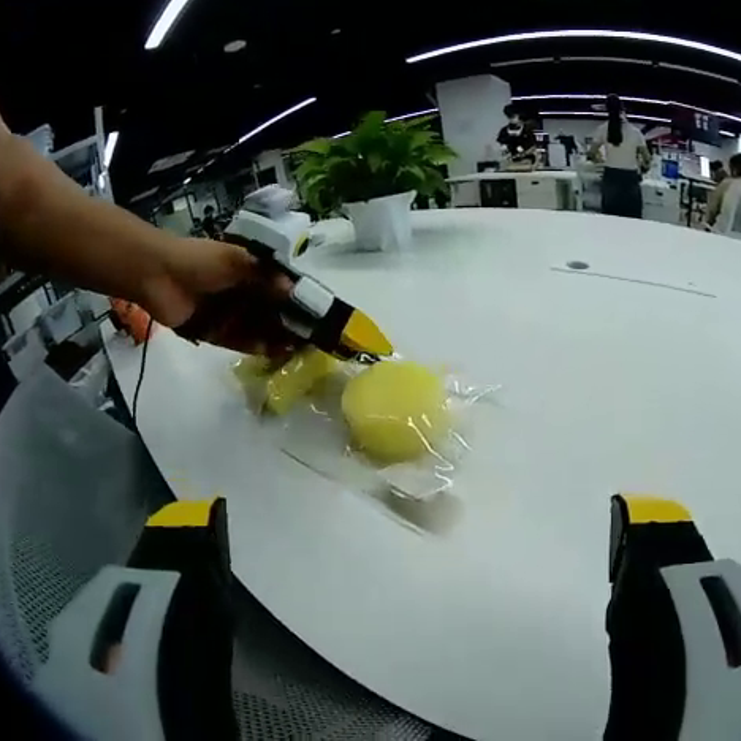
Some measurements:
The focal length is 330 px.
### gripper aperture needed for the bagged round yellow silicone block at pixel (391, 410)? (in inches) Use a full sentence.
In reality, the bagged round yellow silicone block at pixel (391, 410) is 3.1 inches wide.

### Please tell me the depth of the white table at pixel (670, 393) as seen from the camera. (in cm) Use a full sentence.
The white table at pixel (670, 393) sits 24.0 centimetres from the camera.

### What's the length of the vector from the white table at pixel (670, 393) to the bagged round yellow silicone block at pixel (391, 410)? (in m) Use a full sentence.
In the real scene, the white table at pixel (670, 393) and the bagged round yellow silicone block at pixel (391, 410) are separated by 0.248 metres, point to point.

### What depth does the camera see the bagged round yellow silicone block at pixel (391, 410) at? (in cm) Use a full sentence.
The estimated depth of the bagged round yellow silicone block at pixel (391, 410) from the camera is 22.7 centimetres.

